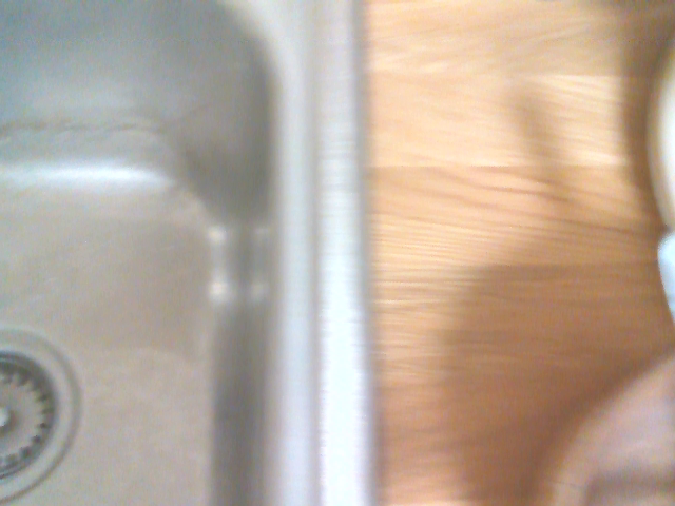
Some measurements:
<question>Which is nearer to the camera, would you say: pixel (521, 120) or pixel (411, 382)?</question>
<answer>Pixel (411, 382)</answer>
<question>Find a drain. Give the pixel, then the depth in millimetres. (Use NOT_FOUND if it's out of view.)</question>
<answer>(22, 411), 436 mm</answer>
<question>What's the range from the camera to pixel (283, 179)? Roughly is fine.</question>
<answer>291 mm</answer>
